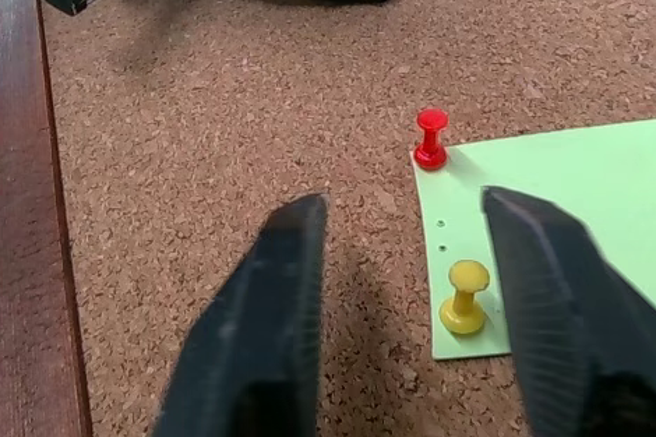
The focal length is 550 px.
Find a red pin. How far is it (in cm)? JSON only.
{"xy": [431, 136], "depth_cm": 12.2}
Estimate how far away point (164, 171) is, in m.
0.141
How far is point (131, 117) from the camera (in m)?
0.158
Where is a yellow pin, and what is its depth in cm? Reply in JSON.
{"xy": [465, 296], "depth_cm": 9.5}
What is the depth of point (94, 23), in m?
0.201
